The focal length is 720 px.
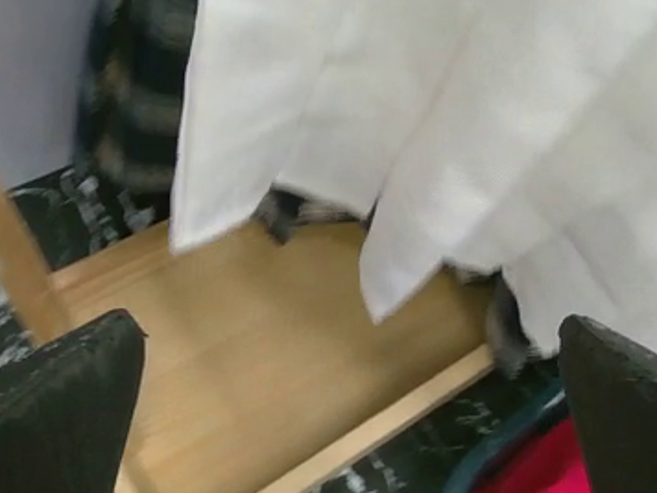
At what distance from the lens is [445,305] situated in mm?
624

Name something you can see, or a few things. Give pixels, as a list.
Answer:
- white garment [600,41]

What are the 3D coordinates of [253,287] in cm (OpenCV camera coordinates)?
(-6.3, 3.4, 61.5)

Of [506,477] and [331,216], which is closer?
[506,477]

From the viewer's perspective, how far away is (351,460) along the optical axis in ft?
1.734

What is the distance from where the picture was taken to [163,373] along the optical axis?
57.4 centimetres

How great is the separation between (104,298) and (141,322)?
0.037 m

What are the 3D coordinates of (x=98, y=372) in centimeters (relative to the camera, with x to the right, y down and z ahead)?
(-4.0, 2.2, 12.6)

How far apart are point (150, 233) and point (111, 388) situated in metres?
0.484

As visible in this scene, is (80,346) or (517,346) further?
(517,346)

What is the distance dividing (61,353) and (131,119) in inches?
15.44

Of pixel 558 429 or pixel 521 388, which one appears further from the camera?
pixel 521 388

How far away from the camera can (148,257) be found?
24.14 inches

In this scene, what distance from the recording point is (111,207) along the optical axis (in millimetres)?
644

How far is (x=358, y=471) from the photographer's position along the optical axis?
22.03 inches

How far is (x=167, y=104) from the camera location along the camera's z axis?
47.4 centimetres

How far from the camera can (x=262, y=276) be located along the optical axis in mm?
620

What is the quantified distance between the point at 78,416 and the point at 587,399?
9.1 centimetres
